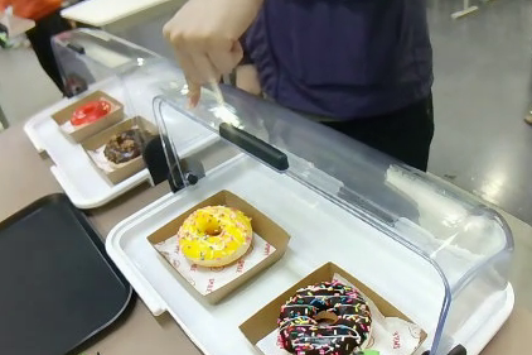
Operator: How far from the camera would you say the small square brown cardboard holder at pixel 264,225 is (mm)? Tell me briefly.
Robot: Looks like 572 millimetres.
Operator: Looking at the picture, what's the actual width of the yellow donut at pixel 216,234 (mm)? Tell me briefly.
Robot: Just about 91 millimetres.
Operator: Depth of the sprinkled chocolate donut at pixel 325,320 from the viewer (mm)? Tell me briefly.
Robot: Its depth is about 438 millimetres.
